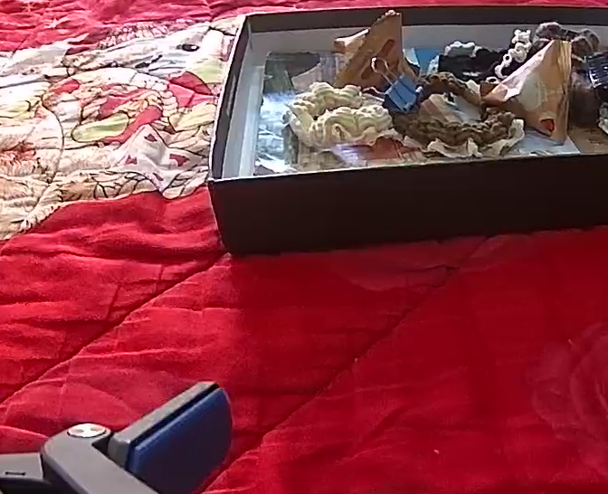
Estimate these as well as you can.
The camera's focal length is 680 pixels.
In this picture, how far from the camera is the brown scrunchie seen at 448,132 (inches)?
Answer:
roughly 13.8 in
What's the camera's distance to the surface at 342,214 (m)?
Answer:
roughly 0.303 m
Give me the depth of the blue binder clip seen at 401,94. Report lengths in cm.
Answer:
roughly 37.0 cm
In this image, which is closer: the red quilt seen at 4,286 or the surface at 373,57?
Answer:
the red quilt seen at 4,286
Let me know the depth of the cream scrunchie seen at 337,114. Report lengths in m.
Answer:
roughly 0.352 m
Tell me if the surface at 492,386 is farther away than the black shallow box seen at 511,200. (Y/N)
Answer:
N
